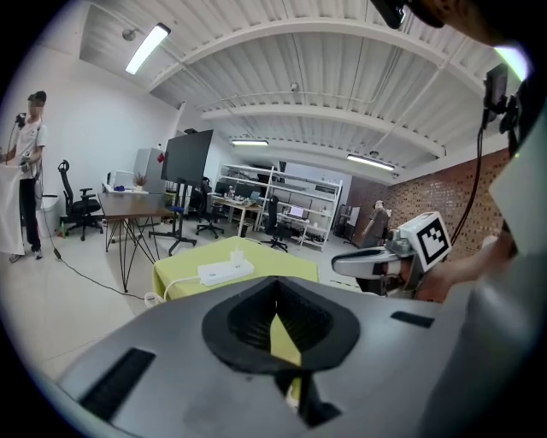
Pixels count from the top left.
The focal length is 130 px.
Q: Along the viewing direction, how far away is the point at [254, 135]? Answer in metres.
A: The point at [254, 135] sits about 3.754 m away.
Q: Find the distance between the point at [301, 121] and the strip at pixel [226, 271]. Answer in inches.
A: Approximately 125.5 in.
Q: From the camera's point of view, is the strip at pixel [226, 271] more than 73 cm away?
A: no
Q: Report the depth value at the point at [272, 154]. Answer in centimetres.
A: Around 401.1 cm.
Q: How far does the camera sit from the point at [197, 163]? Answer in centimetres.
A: Somewhere near 138.2 cm.
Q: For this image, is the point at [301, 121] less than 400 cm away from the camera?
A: yes
